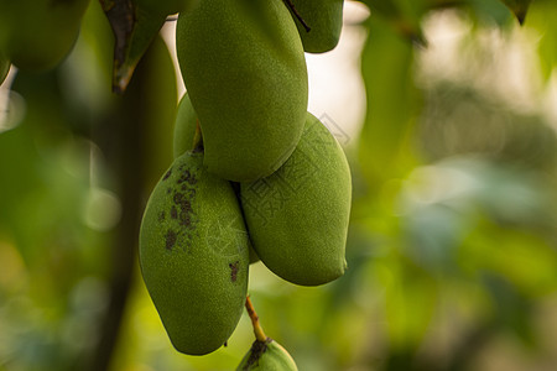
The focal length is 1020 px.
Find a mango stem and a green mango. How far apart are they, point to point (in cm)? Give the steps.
Mango stem: at (255, 320), depth ≈ 60.8 cm
Green mango: at (196, 256), depth ≈ 55.1 cm
Offset across the image ≈ 5.3 cm
Depth offset = 60.8 - 55.1 = 5.7 cm
Total distance = √(offset across the image² + depth offset²) = √(5.3² + 5.7²) = 7.8 cm
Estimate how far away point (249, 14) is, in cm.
53.2
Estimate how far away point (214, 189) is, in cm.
57.8
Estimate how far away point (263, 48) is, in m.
0.533
